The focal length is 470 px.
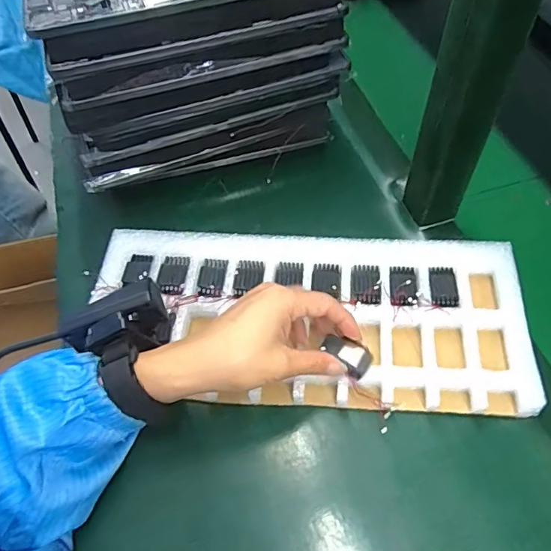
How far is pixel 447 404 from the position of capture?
1.196ft

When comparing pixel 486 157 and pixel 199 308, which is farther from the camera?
pixel 486 157

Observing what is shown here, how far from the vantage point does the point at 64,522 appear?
0.324 m

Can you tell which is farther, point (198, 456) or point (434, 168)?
point (434, 168)

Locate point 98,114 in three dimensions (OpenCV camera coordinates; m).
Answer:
(-0.150, -0.138, 0.418)

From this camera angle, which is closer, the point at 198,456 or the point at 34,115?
the point at 198,456

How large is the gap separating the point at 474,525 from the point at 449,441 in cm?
5.8

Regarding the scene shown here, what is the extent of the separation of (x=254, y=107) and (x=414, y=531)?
1.271ft

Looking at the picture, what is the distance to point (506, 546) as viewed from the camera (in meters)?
0.318

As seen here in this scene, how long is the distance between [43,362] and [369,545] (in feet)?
0.845

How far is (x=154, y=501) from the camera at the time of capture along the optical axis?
13.74 inches

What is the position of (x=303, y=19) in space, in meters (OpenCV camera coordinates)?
(0.025, -0.220, 0.407)

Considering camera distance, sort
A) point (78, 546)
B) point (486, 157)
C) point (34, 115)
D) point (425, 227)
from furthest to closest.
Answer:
1. point (34, 115)
2. point (486, 157)
3. point (425, 227)
4. point (78, 546)

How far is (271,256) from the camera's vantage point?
1.465ft

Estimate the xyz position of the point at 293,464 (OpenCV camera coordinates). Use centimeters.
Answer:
(1.4, 14.3, 35.9)

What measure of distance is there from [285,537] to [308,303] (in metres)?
0.166

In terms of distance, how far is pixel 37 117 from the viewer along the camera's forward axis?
1.628 meters

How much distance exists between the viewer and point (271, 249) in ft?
1.470

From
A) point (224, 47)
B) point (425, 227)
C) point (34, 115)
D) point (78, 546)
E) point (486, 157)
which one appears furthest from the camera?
point (34, 115)

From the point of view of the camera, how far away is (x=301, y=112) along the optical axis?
1.603 feet

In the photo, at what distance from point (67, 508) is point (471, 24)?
42.3 centimetres

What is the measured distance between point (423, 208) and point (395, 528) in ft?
0.906

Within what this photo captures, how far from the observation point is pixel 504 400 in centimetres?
36.0
